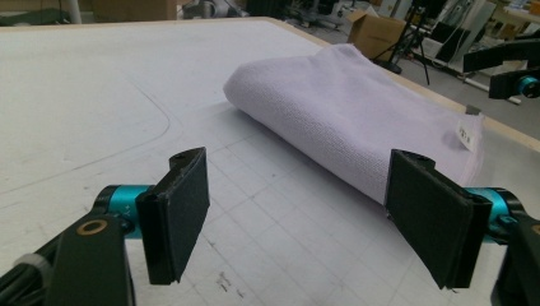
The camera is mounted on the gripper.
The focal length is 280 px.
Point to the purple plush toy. Not visible.
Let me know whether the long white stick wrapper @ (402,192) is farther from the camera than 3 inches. No long white stick wrapper in view.
Out of the spot at pixel (483,80) and the spot at pixel (69,18), which is closer in? spot at pixel (69,18)
Find the real distance, not the image one, between the spot at pixel (343,264) and the spot at pixel (206,265). (in inches) Digits only. 2.9
